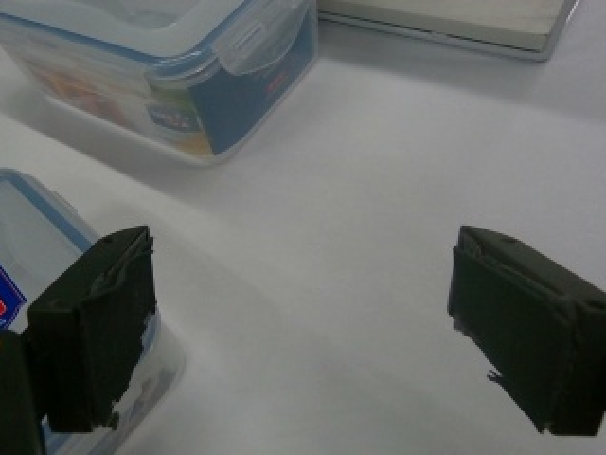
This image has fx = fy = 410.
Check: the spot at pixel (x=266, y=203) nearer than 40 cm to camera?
Yes.

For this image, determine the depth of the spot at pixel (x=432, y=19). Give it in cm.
Roughly 25.0 cm from the viewpoint.

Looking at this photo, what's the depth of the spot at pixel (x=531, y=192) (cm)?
Estimated at 19.0 cm.

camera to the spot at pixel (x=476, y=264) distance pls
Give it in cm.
The spot at pixel (x=476, y=264) sits about 8.8 cm away.

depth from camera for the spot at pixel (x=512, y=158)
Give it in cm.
20.2 cm from the camera.

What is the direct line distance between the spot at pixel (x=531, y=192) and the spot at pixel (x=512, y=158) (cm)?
About 2.1 cm, straight-line.

